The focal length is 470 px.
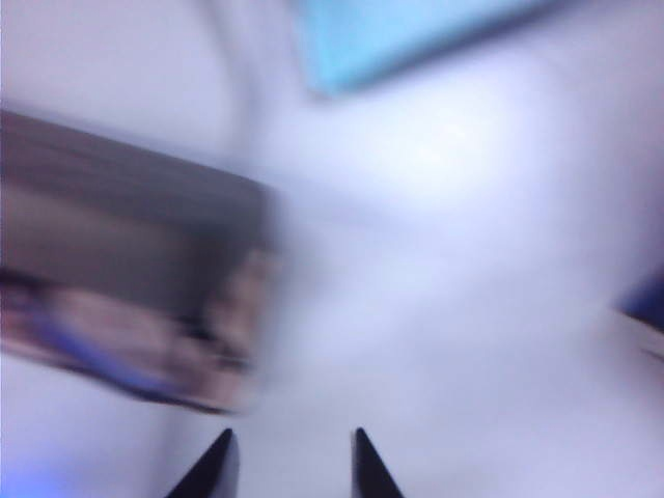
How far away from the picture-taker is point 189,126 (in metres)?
0.167

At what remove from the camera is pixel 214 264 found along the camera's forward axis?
0.091 metres

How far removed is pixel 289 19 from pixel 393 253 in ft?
0.289

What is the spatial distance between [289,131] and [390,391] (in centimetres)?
10.1

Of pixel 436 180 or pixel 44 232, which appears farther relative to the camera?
pixel 436 180

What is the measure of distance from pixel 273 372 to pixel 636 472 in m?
0.138

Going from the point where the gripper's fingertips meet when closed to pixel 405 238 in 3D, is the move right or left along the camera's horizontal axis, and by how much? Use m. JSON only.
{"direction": "right", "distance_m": 0.033}

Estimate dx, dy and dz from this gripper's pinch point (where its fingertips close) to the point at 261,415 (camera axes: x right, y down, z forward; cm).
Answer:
(-2.0, 2.6, 8.2)

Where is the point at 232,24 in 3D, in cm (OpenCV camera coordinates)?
(-3.6, -7.6, 16.2)

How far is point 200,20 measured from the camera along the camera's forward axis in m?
0.162

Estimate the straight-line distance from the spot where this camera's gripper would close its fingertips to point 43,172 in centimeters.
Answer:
7.4

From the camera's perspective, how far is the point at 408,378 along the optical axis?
0.173m

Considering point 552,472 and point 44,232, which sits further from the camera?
point 552,472

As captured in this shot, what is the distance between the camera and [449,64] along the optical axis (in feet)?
0.526

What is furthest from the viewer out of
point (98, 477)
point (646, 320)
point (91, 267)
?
point (98, 477)

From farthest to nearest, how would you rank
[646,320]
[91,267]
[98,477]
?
1. [98,477]
2. [646,320]
3. [91,267]

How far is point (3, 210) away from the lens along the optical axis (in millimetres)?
87

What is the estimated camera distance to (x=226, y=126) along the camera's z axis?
166mm

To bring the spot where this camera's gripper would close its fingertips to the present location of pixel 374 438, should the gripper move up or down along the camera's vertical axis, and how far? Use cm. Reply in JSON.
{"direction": "down", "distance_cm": 3.4}

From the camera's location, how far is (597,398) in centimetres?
17.1

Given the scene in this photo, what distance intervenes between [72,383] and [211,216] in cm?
12.5

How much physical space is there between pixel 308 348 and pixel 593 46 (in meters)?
0.143

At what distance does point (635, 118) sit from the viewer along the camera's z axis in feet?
0.526

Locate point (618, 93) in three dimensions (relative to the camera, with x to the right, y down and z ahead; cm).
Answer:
(9.5, -5.2, 16.0)

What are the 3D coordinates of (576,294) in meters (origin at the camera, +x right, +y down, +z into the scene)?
(0.084, 0.016, 0.167)
